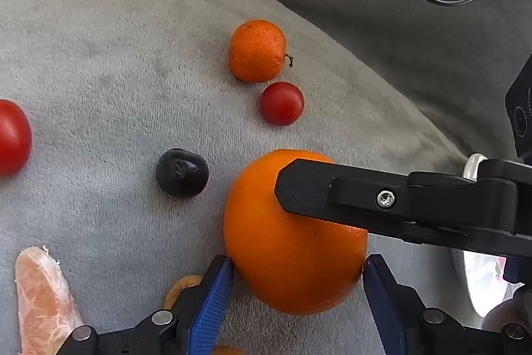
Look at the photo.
Quick check: width of the smaller red tomato located at (280, 103)? (Unit: inches)
=> 1.0 inches
Give the depth of the large orange located at (301, 264) relative to the camera.
(1) 2.8 inches (2) 4.0 inches
=> 2
